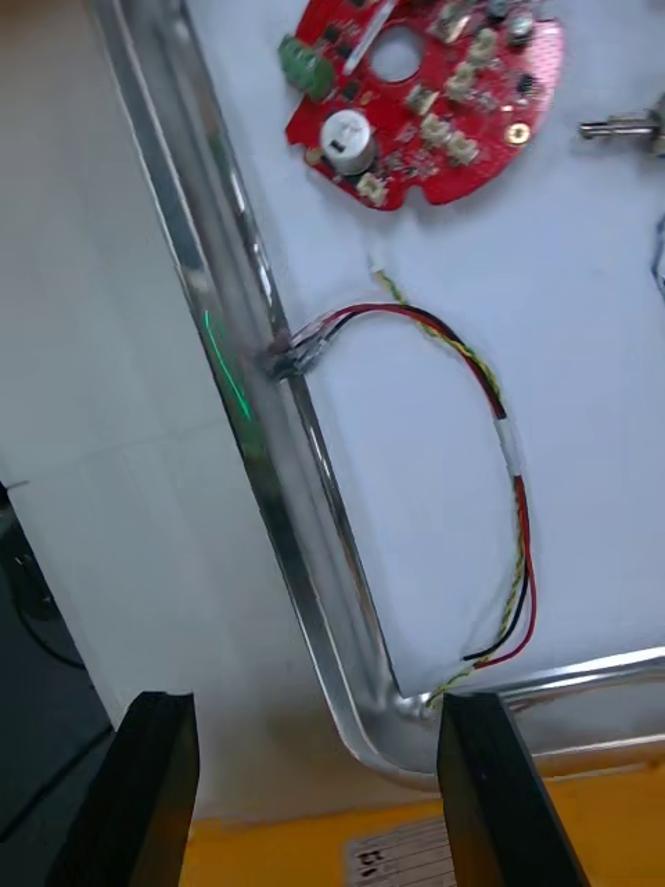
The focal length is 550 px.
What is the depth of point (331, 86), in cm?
18.8
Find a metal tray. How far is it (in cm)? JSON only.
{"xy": [187, 155], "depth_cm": 18.9}
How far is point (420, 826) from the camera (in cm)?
25.3
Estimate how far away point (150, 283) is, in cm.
22.0
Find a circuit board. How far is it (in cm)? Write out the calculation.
Pixel: (477, 93)
Opposite edges: (299, 105), (549, 105)
Size in the image = 549 − 299 = 250 px
Real size ≈ 8.3 cm
Distance from the camera = focal length × real size / size in the image = 550 × 8.3 / 250 = 18.3 cm
